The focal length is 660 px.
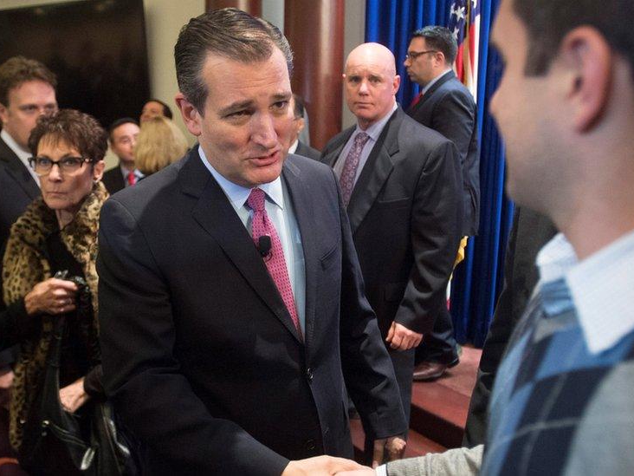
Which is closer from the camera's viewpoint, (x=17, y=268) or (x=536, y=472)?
(x=536, y=472)

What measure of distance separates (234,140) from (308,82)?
335 centimetres

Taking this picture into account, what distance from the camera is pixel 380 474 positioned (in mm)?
1075

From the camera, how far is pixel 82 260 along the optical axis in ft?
6.13

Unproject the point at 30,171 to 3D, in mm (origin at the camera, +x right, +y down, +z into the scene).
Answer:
(-1055, -246, 2459)

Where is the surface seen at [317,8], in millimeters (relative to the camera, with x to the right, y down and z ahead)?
(4, -1550, 4469)

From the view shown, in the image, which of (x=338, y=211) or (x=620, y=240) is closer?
(x=620, y=240)

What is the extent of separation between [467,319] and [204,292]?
3.29 m

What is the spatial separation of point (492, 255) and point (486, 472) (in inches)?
145

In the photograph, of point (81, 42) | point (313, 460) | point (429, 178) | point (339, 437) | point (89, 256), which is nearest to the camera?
point (313, 460)

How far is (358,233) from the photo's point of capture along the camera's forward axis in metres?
2.81

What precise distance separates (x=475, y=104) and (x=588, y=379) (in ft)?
11.9

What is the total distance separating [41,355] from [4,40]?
617 cm

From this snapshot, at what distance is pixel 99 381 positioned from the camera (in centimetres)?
173

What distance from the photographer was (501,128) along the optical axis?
613 mm

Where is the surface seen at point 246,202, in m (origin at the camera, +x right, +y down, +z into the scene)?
(-0.15, -0.07, 1.39)

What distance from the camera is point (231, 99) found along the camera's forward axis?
132 cm

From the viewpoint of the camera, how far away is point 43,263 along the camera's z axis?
190cm

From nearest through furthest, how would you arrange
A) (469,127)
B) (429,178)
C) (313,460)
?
1. (313,460)
2. (429,178)
3. (469,127)

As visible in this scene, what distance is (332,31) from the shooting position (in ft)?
14.8

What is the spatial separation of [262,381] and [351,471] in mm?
271

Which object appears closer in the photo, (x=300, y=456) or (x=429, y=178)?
(x=300, y=456)

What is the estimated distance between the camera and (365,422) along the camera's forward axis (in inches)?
62.4
